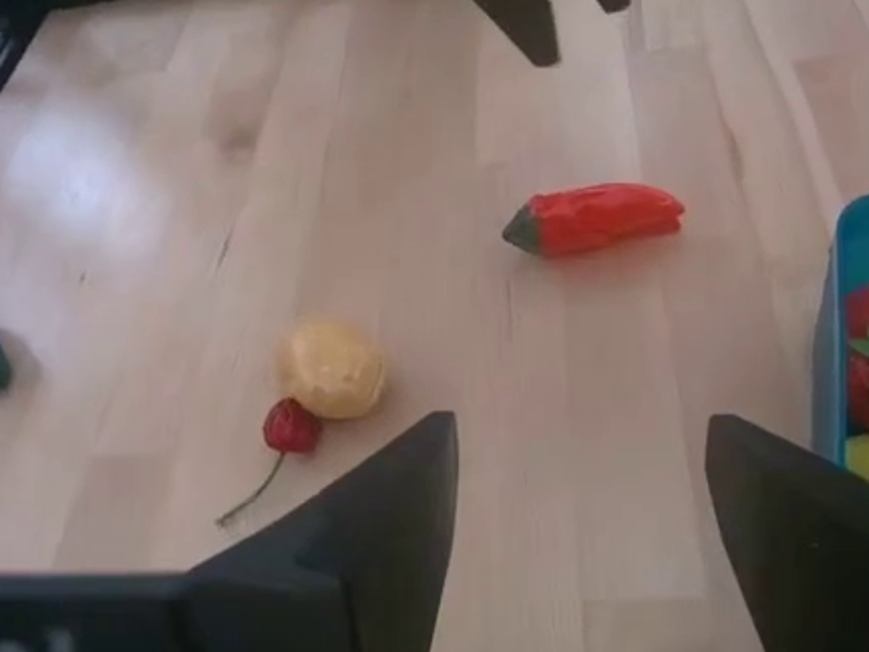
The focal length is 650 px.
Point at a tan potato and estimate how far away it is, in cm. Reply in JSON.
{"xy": [332, 359], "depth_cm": 28.1}
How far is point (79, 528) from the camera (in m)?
0.296
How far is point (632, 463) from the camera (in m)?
0.273
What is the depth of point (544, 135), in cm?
37.9
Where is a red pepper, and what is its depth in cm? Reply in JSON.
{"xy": [578, 220], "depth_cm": 31.3}
